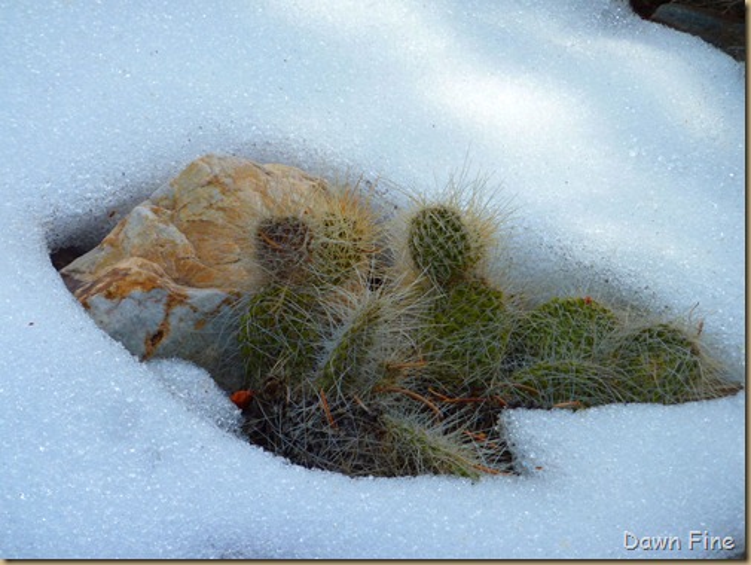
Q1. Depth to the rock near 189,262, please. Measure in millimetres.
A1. 1300 mm

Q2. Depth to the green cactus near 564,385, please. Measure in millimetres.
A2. 1258 mm

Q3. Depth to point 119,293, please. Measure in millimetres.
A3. 1244 mm

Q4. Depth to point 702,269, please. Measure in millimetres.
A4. 1380 mm

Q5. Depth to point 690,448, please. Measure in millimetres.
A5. 1209 mm

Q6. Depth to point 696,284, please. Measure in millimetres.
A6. 1365 mm

